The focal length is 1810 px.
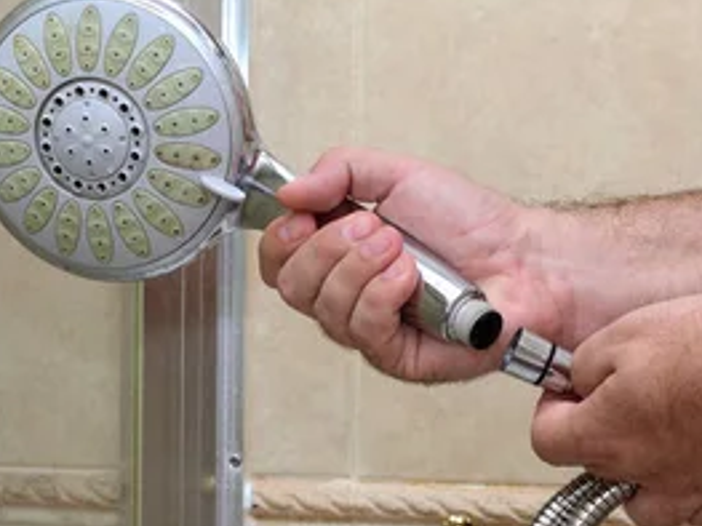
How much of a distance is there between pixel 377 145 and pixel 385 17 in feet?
0.27

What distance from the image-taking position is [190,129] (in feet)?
2.64

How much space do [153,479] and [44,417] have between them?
0.68 ft

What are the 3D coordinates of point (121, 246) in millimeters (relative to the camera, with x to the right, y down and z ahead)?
(-104, -7, 823)

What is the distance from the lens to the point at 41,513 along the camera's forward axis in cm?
89

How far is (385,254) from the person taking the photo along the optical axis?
863mm

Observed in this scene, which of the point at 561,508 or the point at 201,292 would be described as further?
the point at 201,292

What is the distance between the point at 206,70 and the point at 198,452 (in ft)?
1.36

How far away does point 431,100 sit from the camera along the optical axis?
1176 mm

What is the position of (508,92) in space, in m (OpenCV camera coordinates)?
(0.10, -0.11, 1.17)

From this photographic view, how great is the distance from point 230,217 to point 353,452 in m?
0.38

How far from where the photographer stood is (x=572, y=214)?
1.02 metres

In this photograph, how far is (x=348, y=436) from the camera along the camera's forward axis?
1.18 m

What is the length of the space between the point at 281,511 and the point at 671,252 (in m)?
0.33

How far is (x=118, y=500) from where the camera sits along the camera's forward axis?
3.43 feet

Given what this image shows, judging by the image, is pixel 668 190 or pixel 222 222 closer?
pixel 222 222

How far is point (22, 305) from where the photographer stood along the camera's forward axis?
2.85 feet

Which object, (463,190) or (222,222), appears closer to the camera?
(222,222)

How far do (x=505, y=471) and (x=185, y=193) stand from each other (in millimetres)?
422

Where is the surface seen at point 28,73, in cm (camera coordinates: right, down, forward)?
(-14, -8, 79)

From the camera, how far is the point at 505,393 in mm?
1163
